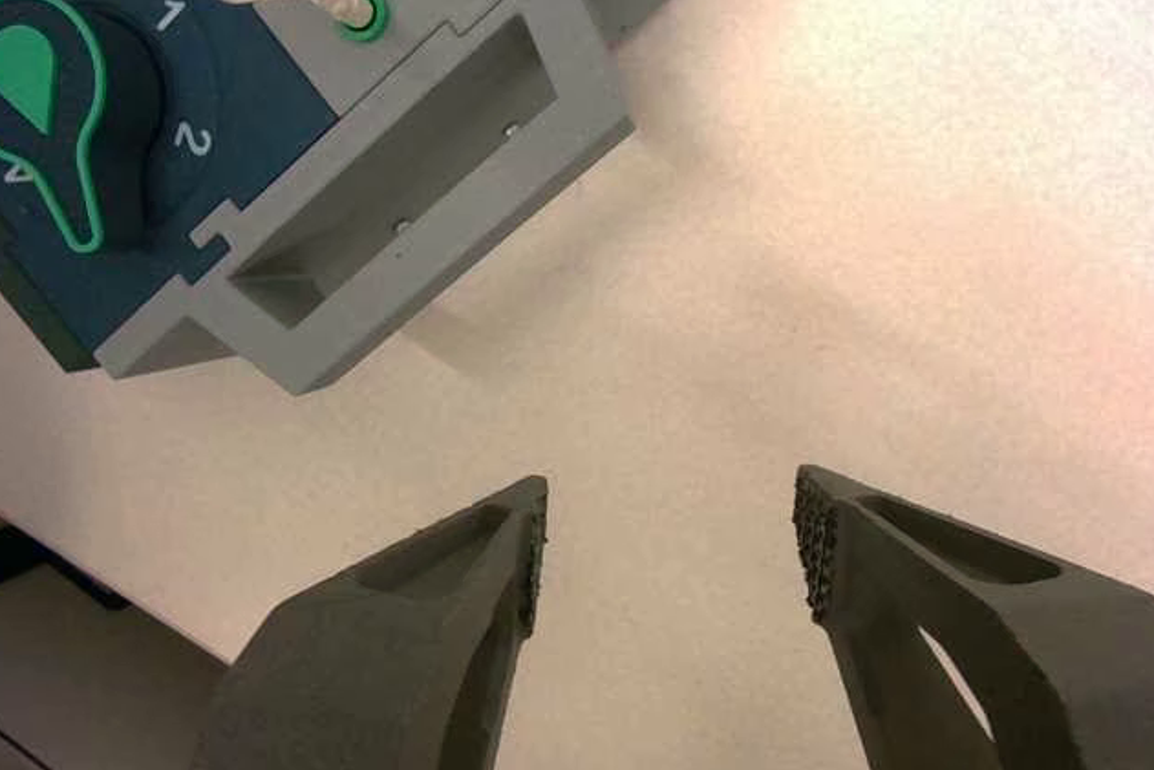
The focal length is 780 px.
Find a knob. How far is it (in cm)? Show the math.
Position in the image: (53, 83)
Edge pixels: (10, 162), (143, 42)
Apparent size = sqrt((143 - 10)^2 + (162 - 42)^2) = 179 px
True size: about 4.4 cm
Distance = focal length * true size / apparent size = 780 * 4.4 / 179 = 19.2 cm
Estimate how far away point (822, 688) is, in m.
0.294
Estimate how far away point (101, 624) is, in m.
0.531
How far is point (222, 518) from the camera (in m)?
0.321
